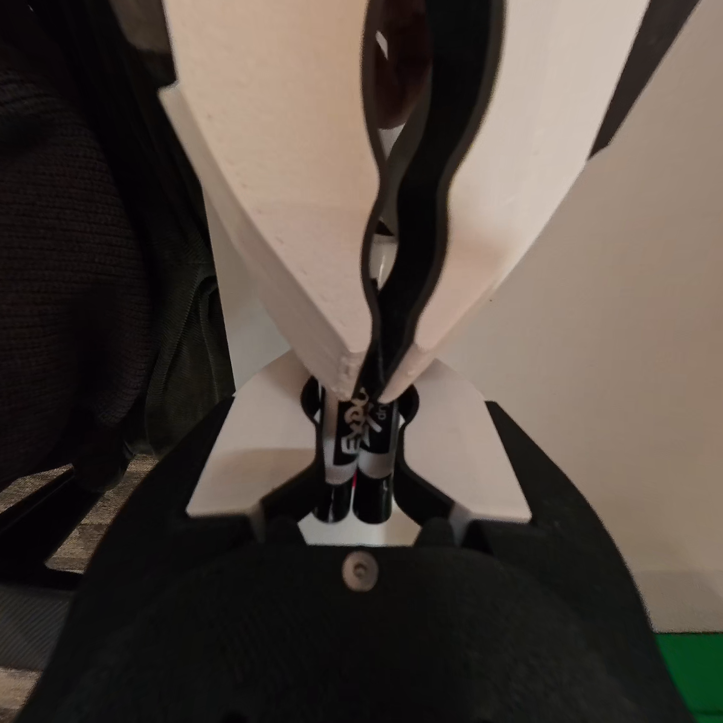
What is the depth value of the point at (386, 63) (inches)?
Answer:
3.2
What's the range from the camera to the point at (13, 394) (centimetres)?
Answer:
18.0
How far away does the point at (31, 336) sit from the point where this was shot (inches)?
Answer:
6.9
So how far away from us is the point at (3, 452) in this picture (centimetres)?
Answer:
18.6
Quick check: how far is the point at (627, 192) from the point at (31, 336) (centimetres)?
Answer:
34.4
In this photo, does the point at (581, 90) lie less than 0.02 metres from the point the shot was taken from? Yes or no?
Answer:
no
